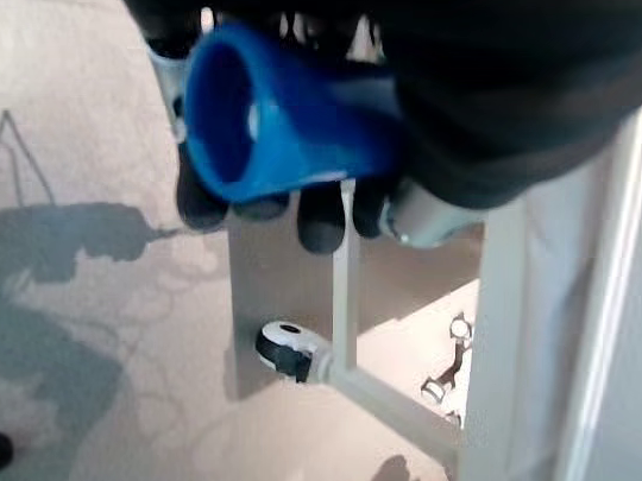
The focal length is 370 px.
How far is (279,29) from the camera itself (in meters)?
0.116

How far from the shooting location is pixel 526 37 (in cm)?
4.8

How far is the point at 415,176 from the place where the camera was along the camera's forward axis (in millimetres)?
90

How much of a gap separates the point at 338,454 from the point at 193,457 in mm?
442

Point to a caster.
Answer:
[288, 350]

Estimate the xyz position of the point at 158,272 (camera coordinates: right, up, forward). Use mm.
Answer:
(-261, -51, 585)

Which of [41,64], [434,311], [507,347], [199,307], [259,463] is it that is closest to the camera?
[507,347]

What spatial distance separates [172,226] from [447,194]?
57.2 centimetres

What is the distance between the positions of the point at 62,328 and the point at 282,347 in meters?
0.326

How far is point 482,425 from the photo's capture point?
27.3 cm

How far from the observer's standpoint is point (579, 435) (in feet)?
0.581

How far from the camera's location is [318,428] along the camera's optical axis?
910 millimetres

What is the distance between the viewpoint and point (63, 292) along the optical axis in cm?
49.8

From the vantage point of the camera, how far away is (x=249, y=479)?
2.600 feet

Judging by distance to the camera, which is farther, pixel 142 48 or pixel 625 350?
pixel 142 48

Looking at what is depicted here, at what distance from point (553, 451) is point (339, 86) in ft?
0.853

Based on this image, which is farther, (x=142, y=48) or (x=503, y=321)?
(x=142, y=48)

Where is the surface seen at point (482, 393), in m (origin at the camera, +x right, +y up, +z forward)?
(0.116, -0.111, 0.271)
